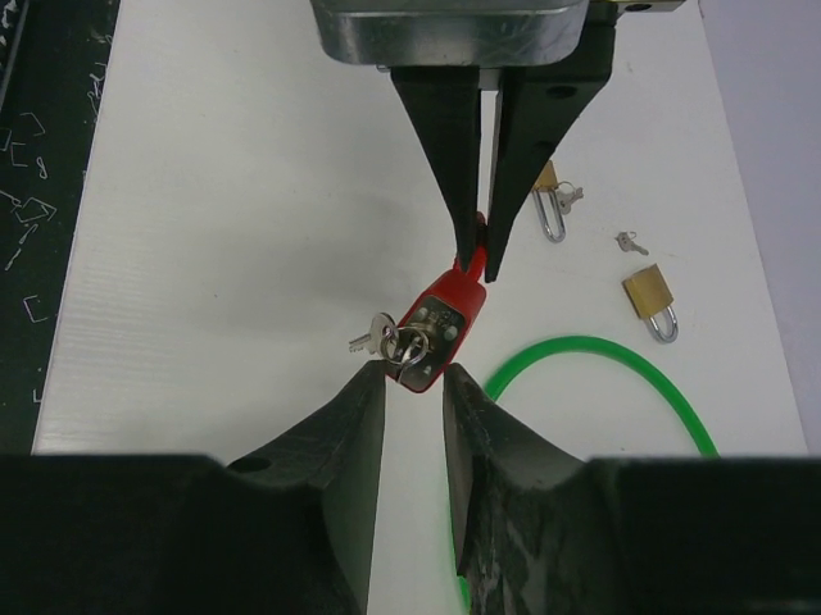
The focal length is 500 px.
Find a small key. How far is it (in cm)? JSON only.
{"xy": [380, 340], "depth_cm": 15.3}
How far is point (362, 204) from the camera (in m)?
0.337
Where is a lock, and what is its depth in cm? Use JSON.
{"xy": [651, 297], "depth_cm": 45.2}
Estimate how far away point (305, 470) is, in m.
0.072
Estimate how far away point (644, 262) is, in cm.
48.6
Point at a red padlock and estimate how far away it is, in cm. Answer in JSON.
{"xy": [443, 313], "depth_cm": 14.9}
